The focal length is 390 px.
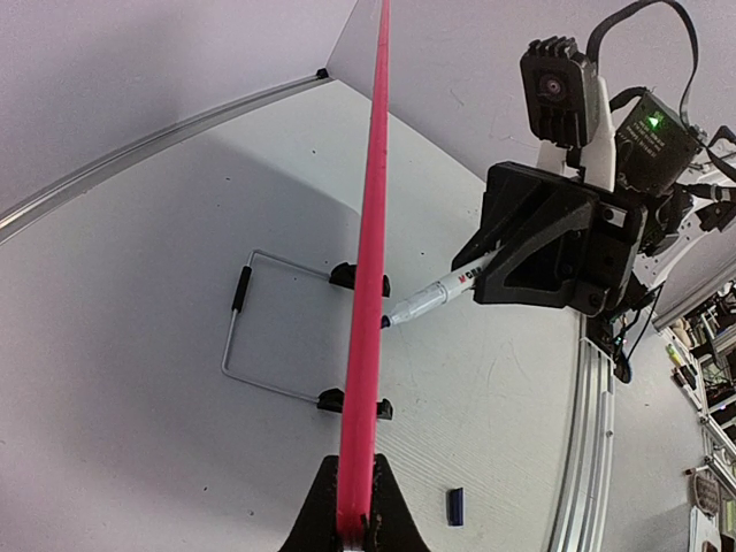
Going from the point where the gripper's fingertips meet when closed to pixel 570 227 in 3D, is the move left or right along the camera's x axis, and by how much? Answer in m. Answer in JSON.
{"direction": "right", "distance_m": 0.106}

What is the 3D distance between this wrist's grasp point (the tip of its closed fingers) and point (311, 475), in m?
0.266

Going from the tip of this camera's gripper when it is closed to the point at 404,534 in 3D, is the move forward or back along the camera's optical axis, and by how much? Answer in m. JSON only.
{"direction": "back", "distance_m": 0.035}

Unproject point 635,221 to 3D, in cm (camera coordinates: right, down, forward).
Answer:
(15.1, -2.6, 17.6)

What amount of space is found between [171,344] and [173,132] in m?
0.350

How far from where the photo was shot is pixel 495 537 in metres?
0.340

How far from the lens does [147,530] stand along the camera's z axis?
23.2 cm

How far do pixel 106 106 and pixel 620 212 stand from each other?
0.541m

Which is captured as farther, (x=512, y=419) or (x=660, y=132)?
(x=512, y=419)

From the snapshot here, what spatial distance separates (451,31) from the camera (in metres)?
0.692

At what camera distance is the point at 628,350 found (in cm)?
67.2

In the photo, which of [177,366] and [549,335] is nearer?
[177,366]

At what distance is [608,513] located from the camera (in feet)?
1.323

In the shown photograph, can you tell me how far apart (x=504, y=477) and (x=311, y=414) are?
0.243m

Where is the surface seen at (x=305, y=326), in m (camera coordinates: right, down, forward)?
(-0.057, 0.061, 0.417)

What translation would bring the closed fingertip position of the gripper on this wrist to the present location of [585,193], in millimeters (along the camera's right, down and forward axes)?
(119, -91, 86)

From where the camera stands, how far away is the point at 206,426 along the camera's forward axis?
30.9cm

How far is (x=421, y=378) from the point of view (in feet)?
1.422

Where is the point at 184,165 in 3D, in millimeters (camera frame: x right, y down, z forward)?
(-235, -141, 483)

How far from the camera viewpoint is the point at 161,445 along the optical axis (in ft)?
0.922

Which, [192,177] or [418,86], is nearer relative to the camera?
[192,177]

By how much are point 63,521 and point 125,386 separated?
135 mm

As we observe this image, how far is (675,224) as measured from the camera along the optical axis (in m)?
0.256

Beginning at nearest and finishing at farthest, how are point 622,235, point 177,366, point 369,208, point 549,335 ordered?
point 369,208, point 622,235, point 177,366, point 549,335

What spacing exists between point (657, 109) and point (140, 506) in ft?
1.564

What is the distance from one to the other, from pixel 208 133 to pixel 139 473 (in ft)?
1.541

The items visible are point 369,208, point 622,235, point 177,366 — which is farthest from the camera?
point 177,366
